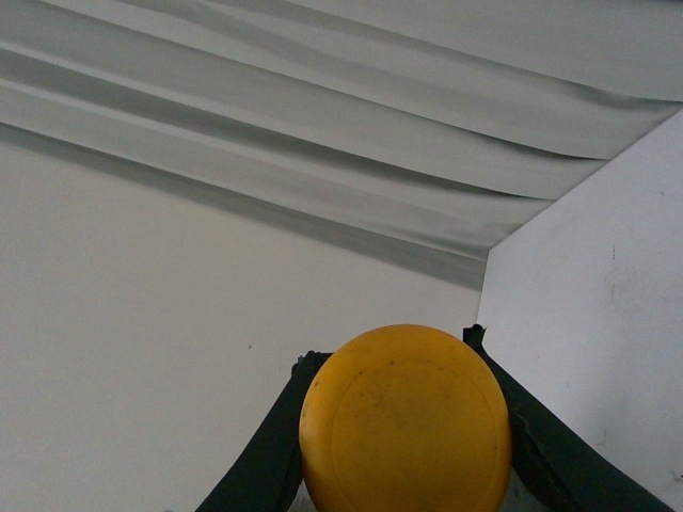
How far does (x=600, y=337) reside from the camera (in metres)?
0.482

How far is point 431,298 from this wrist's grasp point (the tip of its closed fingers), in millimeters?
792

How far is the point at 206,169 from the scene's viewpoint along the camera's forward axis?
788 mm

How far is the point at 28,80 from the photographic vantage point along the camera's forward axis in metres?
0.637

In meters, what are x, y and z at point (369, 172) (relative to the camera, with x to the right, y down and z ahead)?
(0.042, -0.140, 0.666)

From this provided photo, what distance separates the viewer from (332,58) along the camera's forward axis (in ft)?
1.515

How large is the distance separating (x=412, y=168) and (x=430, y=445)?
591mm

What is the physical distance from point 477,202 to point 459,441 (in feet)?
2.195

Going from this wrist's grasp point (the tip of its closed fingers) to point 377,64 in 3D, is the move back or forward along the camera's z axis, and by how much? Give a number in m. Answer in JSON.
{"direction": "forward", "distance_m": 0.356}

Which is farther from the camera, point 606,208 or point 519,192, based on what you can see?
point 519,192

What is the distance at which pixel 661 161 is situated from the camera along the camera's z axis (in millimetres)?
460

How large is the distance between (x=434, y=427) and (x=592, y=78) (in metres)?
0.466

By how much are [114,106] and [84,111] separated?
0.074 metres

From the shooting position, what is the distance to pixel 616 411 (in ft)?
1.394

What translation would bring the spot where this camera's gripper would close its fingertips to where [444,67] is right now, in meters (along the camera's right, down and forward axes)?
(0.098, -0.225, 0.342)

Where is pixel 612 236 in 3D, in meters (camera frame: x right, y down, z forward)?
(0.326, -0.030, 0.510)

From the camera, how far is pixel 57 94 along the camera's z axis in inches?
25.63

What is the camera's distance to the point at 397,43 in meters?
0.425

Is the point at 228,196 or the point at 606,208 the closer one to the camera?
the point at 606,208

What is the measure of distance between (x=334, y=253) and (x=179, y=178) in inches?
13.96

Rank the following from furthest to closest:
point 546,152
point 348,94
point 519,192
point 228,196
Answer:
point 228,196 → point 519,192 → point 546,152 → point 348,94

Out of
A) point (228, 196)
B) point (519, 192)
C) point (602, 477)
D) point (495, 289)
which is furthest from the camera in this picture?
point (228, 196)

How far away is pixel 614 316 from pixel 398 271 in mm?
452

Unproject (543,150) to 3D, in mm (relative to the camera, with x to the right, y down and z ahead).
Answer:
(261, -143, 548)

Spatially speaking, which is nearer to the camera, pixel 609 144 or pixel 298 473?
pixel 298 473

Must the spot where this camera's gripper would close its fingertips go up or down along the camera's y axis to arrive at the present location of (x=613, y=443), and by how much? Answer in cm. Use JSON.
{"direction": "down", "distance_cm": 15.8}

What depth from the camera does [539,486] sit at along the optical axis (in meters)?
0.068
